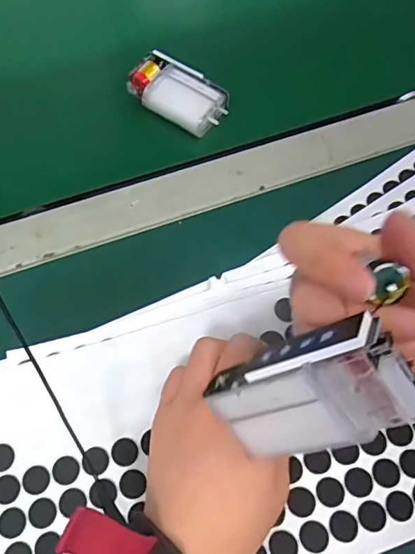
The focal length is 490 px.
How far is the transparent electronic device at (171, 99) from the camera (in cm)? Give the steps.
Endpoints: (130, 71), (219, 123)
True size ~ 8.3 cm
Size in pixels = sqrt((219 - 130)**2 + (123 - 71)**2) = 103 px
Depth = focal length * true size / size in pixels = 490 * 8.3 / 103 = 39.5 cm
